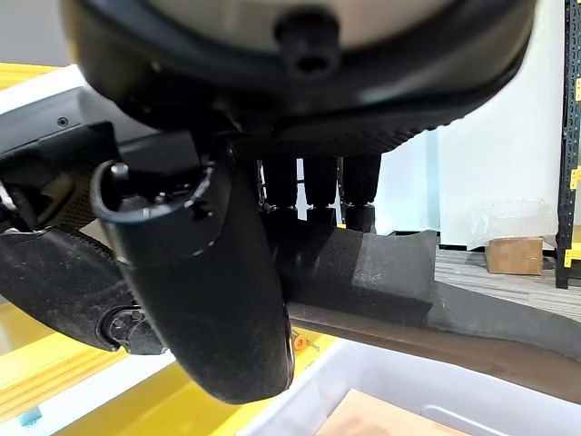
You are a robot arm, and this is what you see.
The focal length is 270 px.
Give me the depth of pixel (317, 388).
Pixel (317, 388) sits about 44.6 centimetres away.

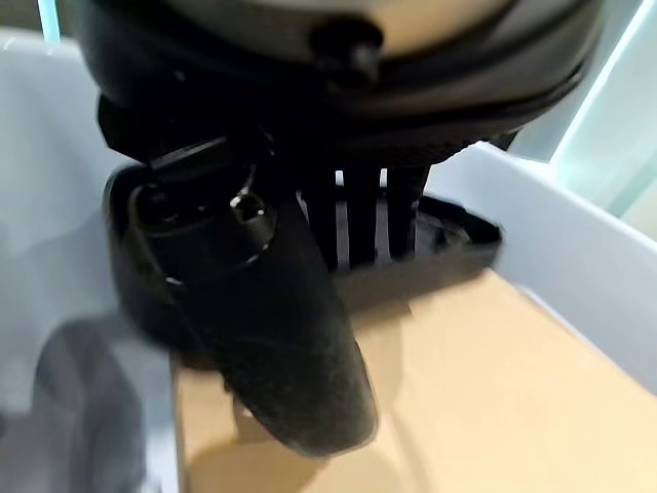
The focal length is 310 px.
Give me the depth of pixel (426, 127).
Pixel (426, 127) sits about 6.2 centimetres away.

